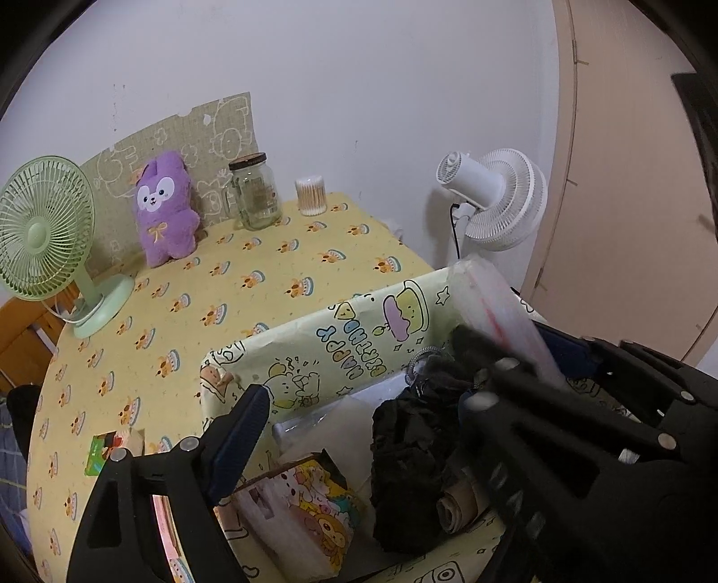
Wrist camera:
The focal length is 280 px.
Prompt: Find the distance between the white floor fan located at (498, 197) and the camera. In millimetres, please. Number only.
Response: 574

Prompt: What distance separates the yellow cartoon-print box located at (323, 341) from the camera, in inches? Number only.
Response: 6.4

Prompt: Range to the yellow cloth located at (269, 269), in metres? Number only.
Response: 0.381

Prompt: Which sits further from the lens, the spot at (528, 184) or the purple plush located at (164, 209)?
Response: spot at (528, 184)

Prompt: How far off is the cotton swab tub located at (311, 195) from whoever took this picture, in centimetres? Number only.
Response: 48.8

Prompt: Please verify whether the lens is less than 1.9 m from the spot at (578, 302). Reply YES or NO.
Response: YES

